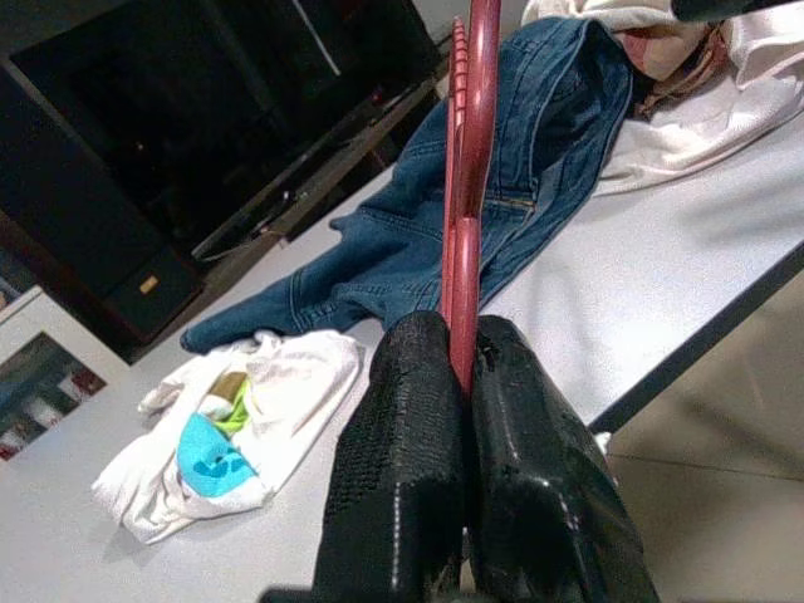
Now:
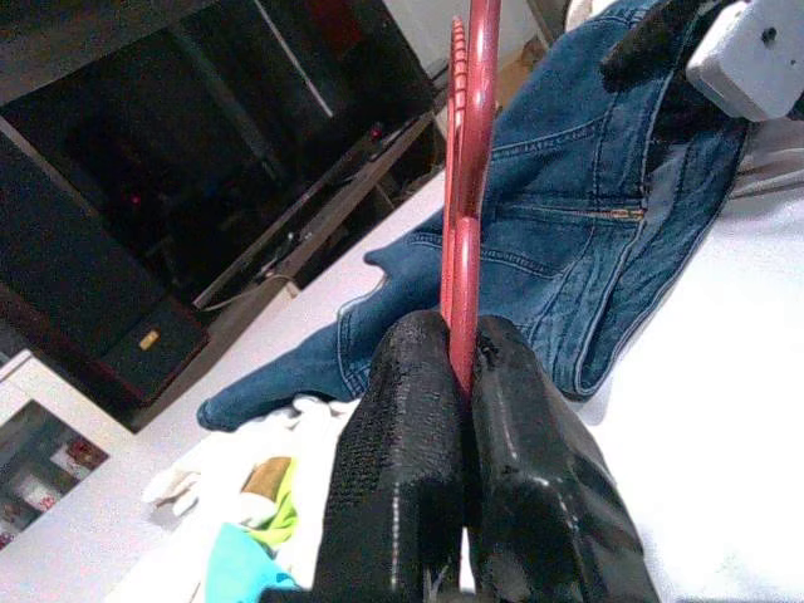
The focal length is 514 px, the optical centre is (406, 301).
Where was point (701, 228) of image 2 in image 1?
[563, 219]
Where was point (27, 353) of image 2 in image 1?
[37, 289]
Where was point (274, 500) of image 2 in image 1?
[231, 402]
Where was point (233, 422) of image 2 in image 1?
[206, 346]
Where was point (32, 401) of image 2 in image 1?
[42, 333]
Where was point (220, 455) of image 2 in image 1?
[194, 372]
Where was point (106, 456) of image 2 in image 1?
[105, 384]
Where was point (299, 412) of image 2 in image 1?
[258, 342]
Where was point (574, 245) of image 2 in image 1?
hidden
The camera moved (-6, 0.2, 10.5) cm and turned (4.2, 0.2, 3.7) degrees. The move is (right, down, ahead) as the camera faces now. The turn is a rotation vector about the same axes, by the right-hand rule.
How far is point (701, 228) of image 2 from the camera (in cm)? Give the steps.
Match in image 1: (563, 219)
Lens distortion: small
With the camera's turn undone = (563, 219) rotated by (-4.2, -0.2, -3.7) degrees = (555, 248)
Shift in x = 555 - 701 = -146 px
Pixels from centre = 555 - 406 = 149 px
Depth = (focal length · move right - pixels from centre · move ahead) / shift = (514 · (-6) - 149 · 10.5) / (-146) = (-3084 - 1564.5) / (-146) = -4648.5 / (-146) = 31.8 cm
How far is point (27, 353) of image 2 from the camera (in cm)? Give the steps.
Match in image 1: (37, 289)
Lens distortion: small
With the camera's turn undone = (37, 289) rotated by (-4.2, -0.2, -3.7) degrees = (34, 351)
Shift in x = 34 - 27 = 7 px, too small to triangulate
Estimated depth ≈ 106.2 cm
